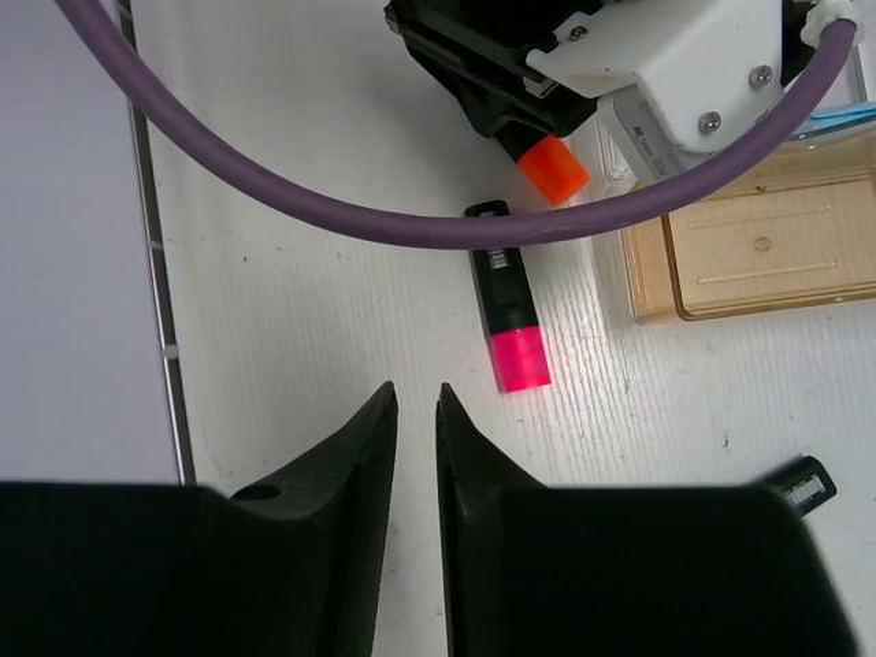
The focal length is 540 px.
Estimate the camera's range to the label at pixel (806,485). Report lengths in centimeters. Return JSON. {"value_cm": 27.6}
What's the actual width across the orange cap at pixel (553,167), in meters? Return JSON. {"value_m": 0.032}
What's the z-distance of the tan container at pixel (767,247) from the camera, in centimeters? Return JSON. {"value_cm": 29.8}
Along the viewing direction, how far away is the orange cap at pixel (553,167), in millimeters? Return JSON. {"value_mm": 275}
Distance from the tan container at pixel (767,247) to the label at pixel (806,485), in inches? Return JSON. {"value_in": 5.1}
